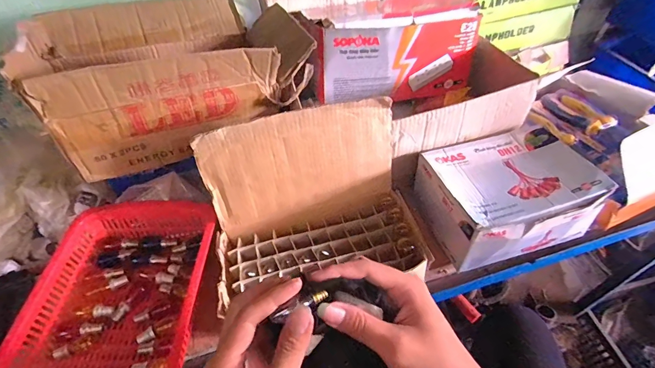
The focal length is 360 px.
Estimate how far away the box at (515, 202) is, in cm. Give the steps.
Endpoints: (434, 234), (615, 182)
True size ≈ 26.3 cm
Apparent size = √((615 - 434)² + (234 - 182)²) = 188 px
Distance = focal length × true size / apparent size = 360 × 26.3 / 188 = 50.4 cm
